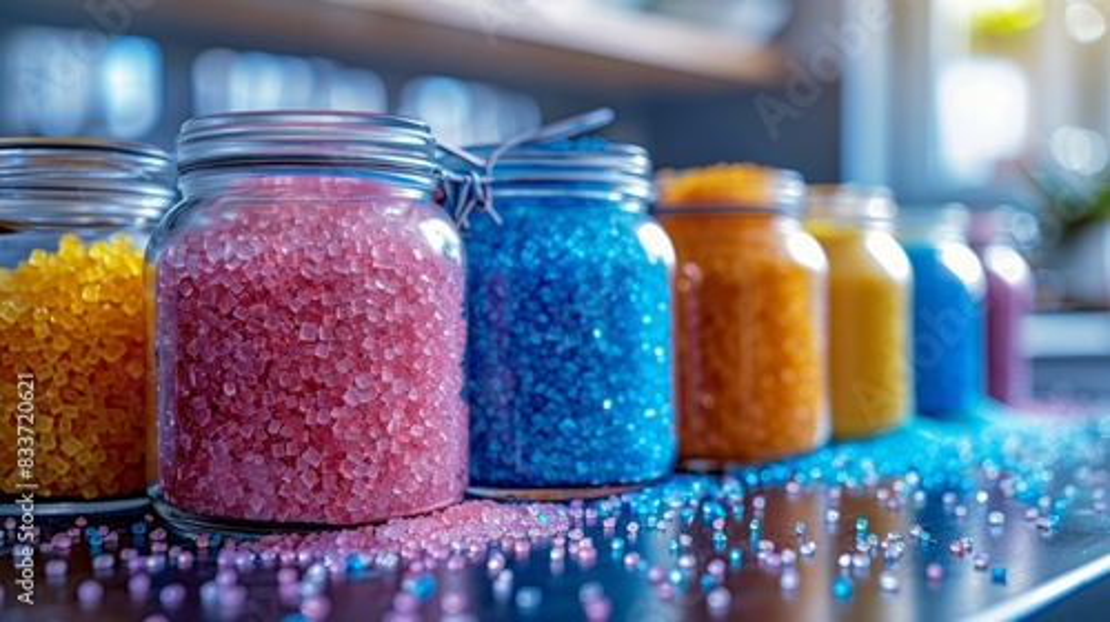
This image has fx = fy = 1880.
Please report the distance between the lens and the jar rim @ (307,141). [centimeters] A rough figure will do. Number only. 54
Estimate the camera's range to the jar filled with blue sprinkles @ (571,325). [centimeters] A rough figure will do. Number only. 59
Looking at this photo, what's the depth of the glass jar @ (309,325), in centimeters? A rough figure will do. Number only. 52
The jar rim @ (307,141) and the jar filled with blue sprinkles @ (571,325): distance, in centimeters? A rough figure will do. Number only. 11
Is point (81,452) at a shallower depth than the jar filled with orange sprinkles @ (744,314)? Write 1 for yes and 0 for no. 1
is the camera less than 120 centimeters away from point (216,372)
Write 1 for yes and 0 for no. 1
